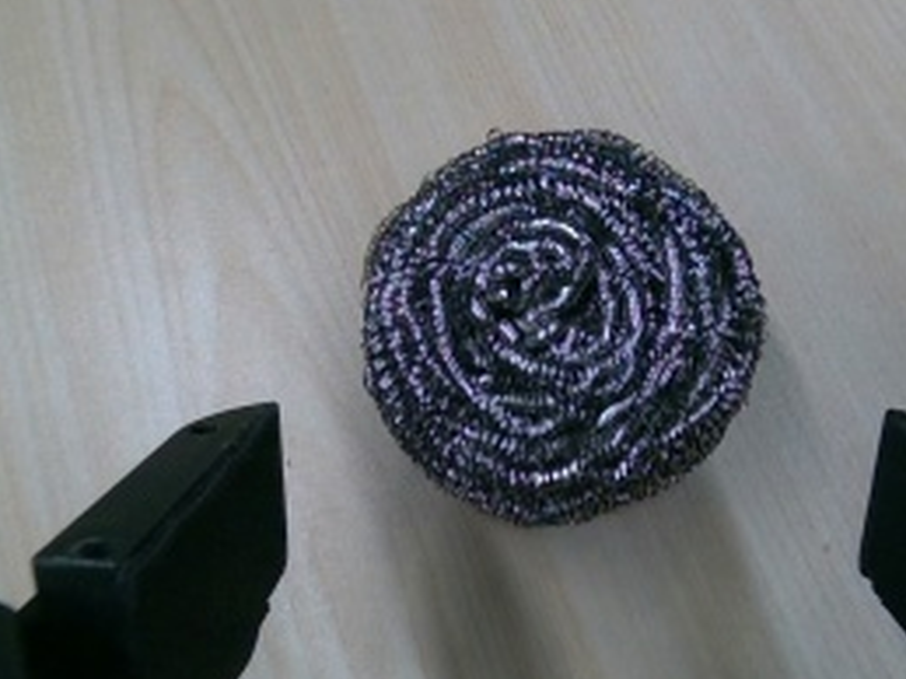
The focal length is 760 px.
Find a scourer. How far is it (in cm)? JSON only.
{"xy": [564, 320], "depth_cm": 10.2}
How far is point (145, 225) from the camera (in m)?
0.152
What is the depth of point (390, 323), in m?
0.106
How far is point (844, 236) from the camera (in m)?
0.142
